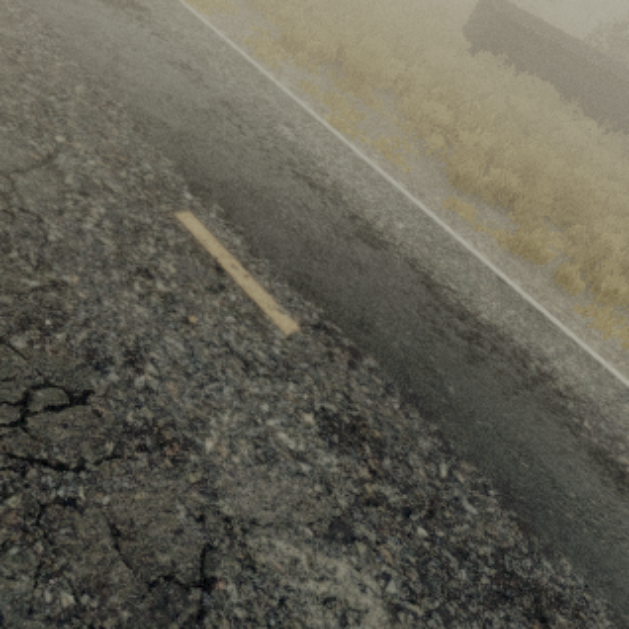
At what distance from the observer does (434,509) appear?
422cm

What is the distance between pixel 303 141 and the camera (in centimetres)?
780

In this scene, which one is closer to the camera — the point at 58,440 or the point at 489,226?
the point at 58,440

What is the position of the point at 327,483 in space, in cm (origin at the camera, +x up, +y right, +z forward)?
(-107, 7, 399)

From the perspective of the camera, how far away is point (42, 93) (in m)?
5.86

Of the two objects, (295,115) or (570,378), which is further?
(295,115)

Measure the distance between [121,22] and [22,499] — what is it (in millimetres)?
6752

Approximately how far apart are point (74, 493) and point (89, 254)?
6.40 ft

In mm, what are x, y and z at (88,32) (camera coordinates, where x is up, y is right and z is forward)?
(3264, -2643, 7275)

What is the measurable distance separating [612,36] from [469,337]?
1843 centimetres

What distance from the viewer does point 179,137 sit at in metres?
6.40

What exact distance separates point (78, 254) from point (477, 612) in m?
3.55

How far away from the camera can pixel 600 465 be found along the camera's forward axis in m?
5.47

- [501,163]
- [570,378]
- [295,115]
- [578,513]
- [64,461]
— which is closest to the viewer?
[64,461]

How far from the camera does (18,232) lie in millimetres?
4421

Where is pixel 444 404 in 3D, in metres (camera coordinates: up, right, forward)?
(-0.72, 1.02, 5.10)

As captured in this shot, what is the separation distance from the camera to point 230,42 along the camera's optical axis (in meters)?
9.41

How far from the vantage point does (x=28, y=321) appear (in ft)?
12.8

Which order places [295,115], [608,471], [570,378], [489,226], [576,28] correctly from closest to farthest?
[608,471]
[570,378]
[295,115]
[489,226]
[576,28]

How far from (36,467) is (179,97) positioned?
16.4 ft

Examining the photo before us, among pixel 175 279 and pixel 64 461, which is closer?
pixel 64 461

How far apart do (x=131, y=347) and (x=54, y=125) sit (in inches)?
104

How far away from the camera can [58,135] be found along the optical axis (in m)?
5.49
